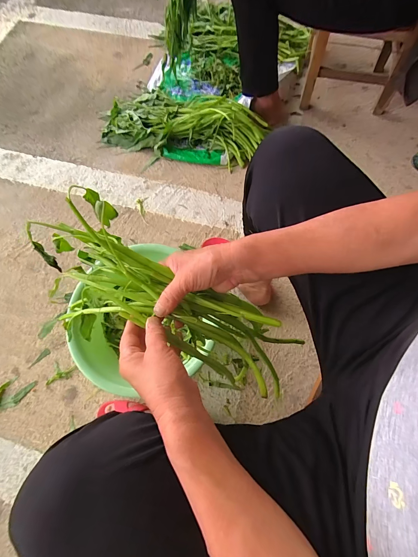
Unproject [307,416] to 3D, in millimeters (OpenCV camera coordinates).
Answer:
(127, 178, 359)

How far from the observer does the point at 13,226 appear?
828 millimetres

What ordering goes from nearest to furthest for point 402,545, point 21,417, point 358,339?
point 402,545 → point 358,339 → point 21,417

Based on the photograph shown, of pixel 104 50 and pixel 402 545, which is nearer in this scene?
pixel 402 545

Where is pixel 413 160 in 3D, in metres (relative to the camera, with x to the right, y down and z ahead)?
(0.658, -0.382, 0.901)

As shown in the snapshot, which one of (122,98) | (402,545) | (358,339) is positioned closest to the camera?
(402,545)

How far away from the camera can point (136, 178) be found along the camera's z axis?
89.5 cm

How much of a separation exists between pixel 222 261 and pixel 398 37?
0.924m

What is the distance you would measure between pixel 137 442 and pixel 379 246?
0.320 metres

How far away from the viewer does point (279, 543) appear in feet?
0.711

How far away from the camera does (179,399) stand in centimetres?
26.4

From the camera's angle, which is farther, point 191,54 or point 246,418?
point 191,54

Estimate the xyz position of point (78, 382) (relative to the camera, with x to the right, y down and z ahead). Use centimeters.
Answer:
(-32.6, 26.0, 69.8)

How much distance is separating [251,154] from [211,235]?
310mm

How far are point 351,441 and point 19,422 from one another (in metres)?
0.729

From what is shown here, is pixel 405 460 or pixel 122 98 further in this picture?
pixel 122 98

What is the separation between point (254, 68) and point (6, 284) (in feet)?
3.202

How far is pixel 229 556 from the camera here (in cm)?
21.1

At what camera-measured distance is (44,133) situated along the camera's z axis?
3.099 feet

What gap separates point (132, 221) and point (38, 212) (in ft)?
0.928

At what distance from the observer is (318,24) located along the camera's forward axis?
72.0 centimetres

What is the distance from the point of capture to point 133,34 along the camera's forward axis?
1103 millimetres

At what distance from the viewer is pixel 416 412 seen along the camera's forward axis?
0.235 meters
